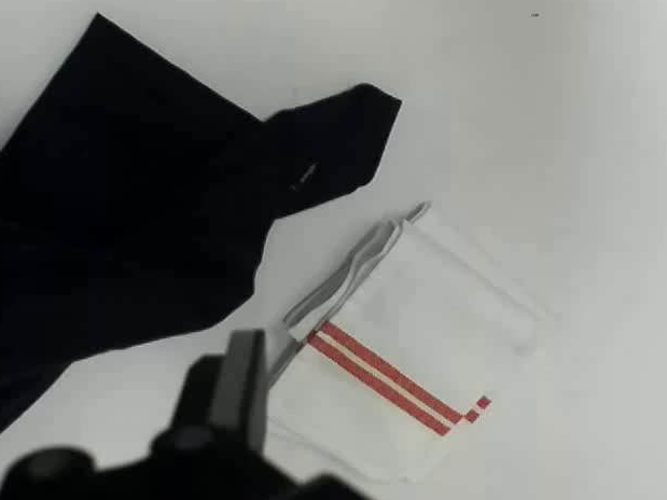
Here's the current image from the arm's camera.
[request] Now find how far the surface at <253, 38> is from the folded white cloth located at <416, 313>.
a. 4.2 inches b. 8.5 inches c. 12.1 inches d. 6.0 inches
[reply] b
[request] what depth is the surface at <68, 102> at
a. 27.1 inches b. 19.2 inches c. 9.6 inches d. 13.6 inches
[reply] b
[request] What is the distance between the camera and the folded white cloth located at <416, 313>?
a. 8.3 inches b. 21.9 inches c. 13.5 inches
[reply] b
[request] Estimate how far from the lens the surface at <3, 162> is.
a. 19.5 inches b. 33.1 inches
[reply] a
